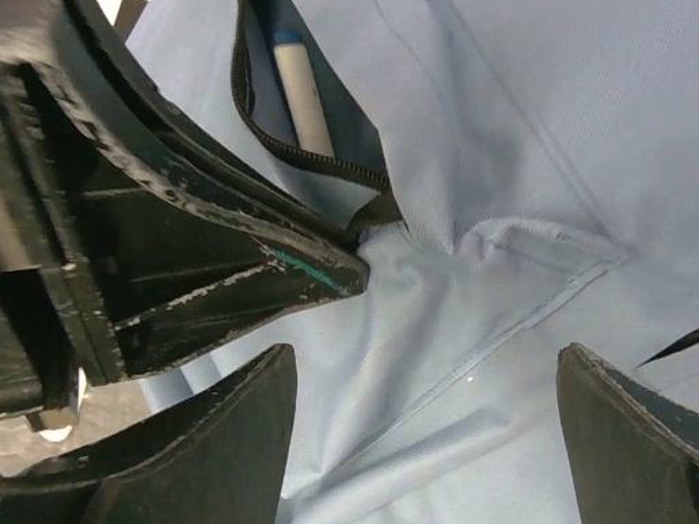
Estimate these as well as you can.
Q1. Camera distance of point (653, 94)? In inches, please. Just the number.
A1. 7.2

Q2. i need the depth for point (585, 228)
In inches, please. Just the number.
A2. 7.1

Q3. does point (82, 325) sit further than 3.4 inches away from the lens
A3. Yes.

